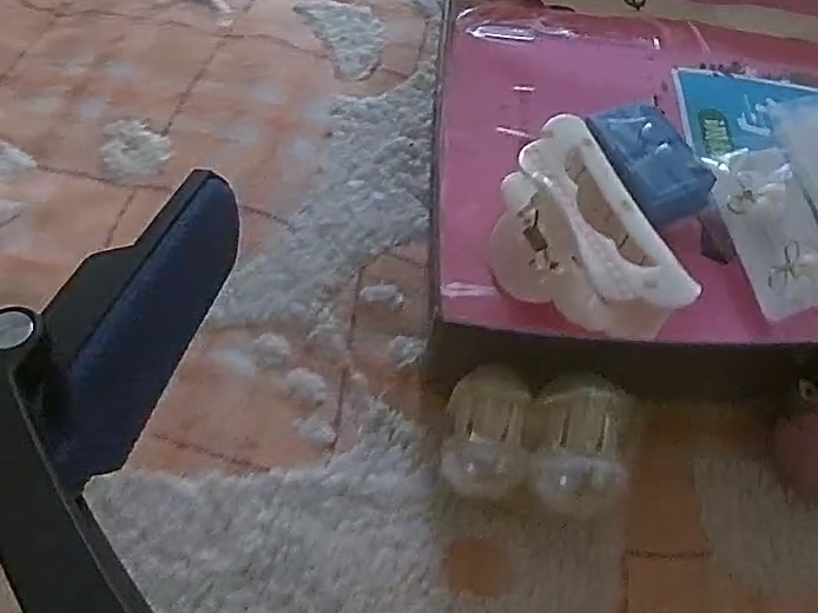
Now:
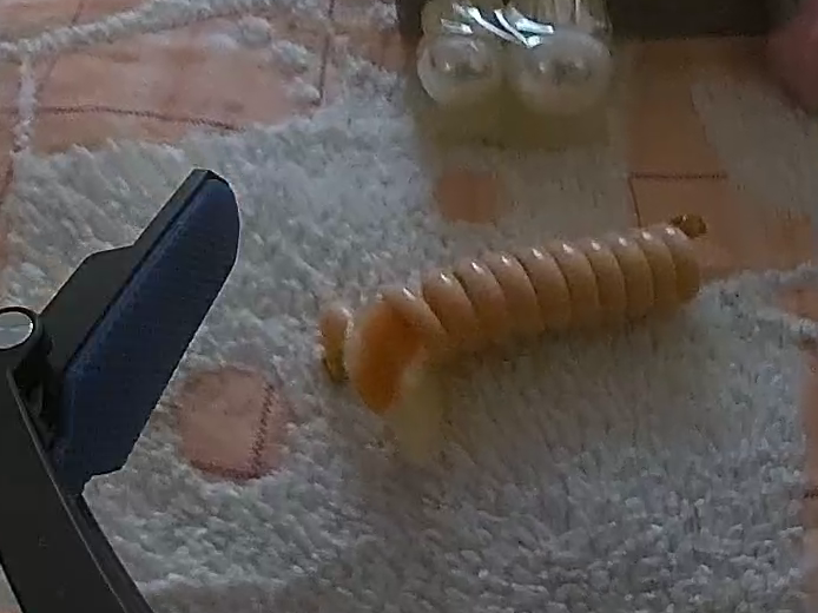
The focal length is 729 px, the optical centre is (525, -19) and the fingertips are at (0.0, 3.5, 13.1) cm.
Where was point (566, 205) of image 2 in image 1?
[563, 583]
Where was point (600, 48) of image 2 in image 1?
[620, 468]
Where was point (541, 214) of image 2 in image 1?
[539, 592]
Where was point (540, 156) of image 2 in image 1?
[544, 528]
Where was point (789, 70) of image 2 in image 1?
[788, 458]
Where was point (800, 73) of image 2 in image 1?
[800, 465]
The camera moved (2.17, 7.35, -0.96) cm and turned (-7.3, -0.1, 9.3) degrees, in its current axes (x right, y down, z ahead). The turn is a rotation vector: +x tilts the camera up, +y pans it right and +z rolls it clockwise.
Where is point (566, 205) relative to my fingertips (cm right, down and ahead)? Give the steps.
Match in image 1: (563, 583)
Lens distortion: too large to triangulate
Estimated depth ≈ 15.8 cm
Right of the camera = (x - centre x) * depth / focal length = (566 - 525) * 15.8 / 729 = 0.9 cm
Down from the camera = (y - centre y) * depth / focal length = (205 - (-19)) * 15.8 / 729 = 4.9 cm
From the fingertips = (right, down, depth) - fingertips = (0.9, 4.9, 15.8) - (0.0, 3.5, 13.1) = (0.9, 1.4, 2.7) cm
If I closed now, would that point be between the fingertips? no
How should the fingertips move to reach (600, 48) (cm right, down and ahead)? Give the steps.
Match in image 1: (620, 468)
Lens distortion: too large to triangulate
Estimated depth ≈ 16.1 cm
Right of the camera = (x - centre x) * depth / focal length = (600 - 525) * 16.1 / 729 = 1.7 cm
Down from the camera = (y - centre y) * depth / focal length = (48 - (-19)) * 16.1 / 729 = 1.5 cm
From the fingertips = (right, down, depth) - fingertips = (1.7, 1.5, 16.1) - (0.0, 3.5, 13.1) = (1.7, -2.0, 3.0) cm
If I closed now, would that point be between the fingertips? no
